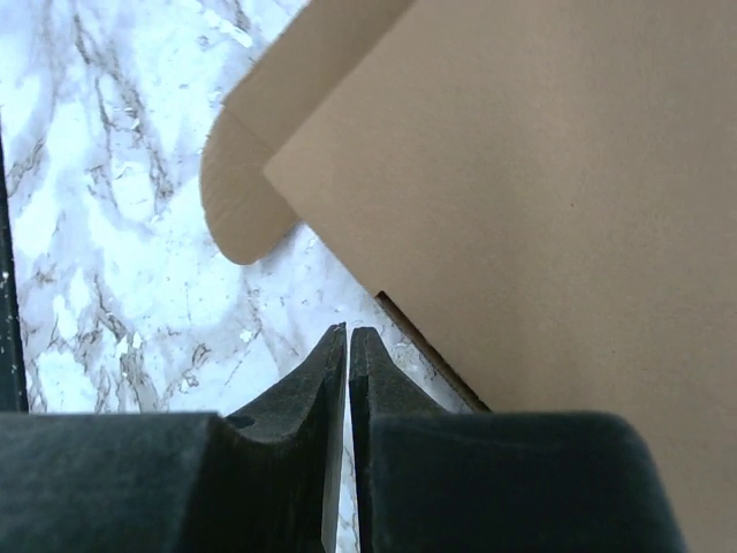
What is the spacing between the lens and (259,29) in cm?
22.8

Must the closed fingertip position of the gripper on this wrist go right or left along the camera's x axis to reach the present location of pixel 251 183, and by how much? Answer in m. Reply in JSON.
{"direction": "left", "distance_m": 0.046}

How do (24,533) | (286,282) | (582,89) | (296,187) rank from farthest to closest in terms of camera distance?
(286,282), (296,187), (582,89), (24,533)

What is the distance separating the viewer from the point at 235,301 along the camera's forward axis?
0.231 meters

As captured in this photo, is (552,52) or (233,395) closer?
(552,52)

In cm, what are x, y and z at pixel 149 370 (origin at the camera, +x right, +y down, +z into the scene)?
(-12.0, 5.0, 24.5)

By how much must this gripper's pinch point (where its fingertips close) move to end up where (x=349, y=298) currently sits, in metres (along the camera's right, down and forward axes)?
(-0.003, -0.009, 0.066)

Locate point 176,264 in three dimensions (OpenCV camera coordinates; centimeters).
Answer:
(-10.3, -0.8, 24.0)

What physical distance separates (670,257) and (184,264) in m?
0.215

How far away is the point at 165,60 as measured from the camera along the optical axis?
0.798ft

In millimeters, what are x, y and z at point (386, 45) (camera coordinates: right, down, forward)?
(5, -76, 146)

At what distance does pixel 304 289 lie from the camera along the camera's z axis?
0.221 m

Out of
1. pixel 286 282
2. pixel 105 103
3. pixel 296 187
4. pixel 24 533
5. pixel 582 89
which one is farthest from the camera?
pixel 105 103

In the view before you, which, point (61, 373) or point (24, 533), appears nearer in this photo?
point (24, 533)

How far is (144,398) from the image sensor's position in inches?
9.67

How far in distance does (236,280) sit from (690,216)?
0.191m

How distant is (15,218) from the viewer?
27.0cm

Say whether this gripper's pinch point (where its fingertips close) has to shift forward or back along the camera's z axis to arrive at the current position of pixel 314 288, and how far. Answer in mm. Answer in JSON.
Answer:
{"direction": "forward", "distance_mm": 71}

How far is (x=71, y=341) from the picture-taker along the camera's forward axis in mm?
259

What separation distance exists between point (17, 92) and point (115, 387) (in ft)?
0.616

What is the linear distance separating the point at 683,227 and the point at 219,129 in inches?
6.77

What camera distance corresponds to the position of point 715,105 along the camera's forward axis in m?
0.122

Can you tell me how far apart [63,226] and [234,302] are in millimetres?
120

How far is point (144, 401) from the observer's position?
0.806 ft

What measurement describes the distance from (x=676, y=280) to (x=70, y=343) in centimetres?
29.4

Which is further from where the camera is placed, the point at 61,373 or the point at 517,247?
the point at 61,373

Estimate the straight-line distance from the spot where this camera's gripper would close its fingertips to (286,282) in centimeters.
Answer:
8.4
